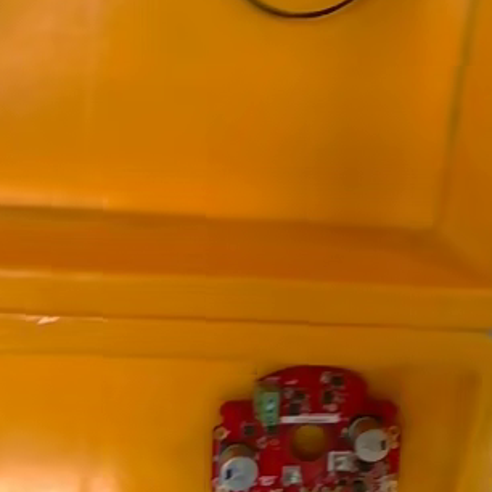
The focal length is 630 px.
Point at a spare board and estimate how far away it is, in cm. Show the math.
Location: (307, 478)
Endpoints: (213, 457), (397, 457)
Span in the image = 397 - 213 = 184 px
True span ≈ 9.0 cm
Distance = focal length · true span / span in the image = 630 · 9.0 / 184 = 30.8 cm
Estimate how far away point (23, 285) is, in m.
0.205
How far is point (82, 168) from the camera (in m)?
0.259
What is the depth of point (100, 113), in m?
0.254
